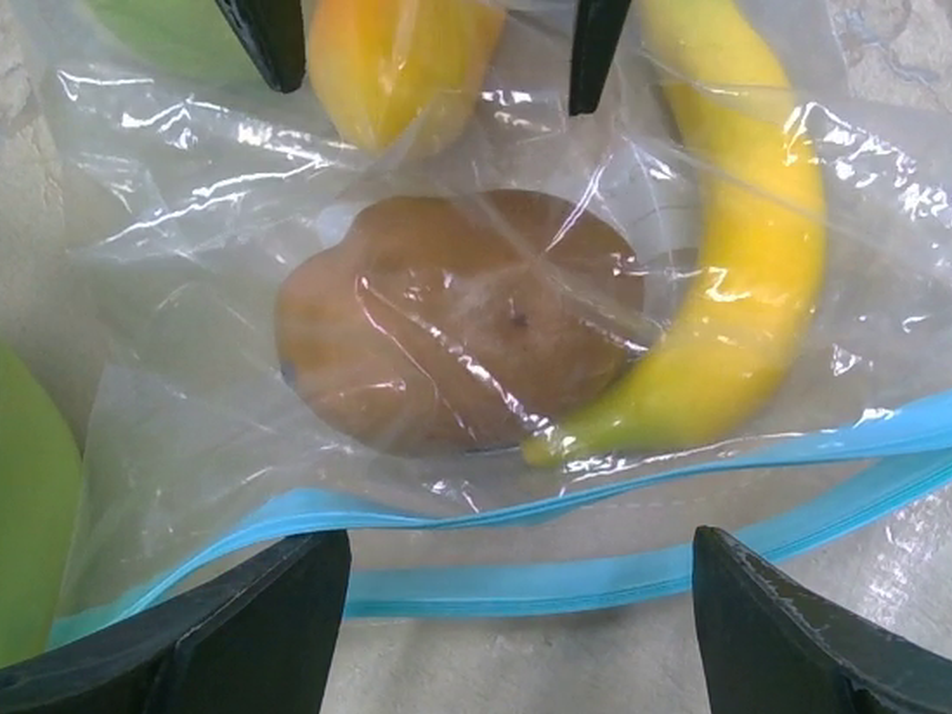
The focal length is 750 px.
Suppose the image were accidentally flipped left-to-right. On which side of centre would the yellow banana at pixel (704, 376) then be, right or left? Left.
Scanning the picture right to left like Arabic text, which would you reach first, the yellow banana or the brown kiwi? The yellow banana.
